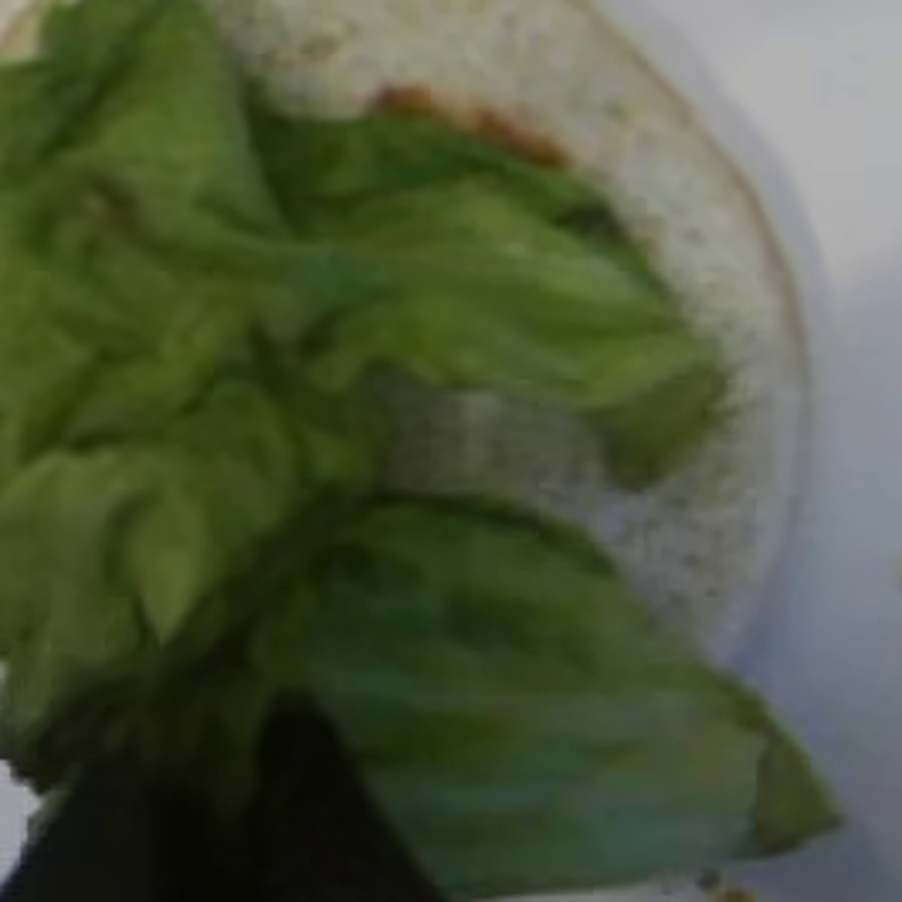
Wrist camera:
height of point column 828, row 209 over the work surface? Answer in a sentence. It's 0.000 metres up.
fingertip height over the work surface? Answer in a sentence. The tips are 0.053 metres up.
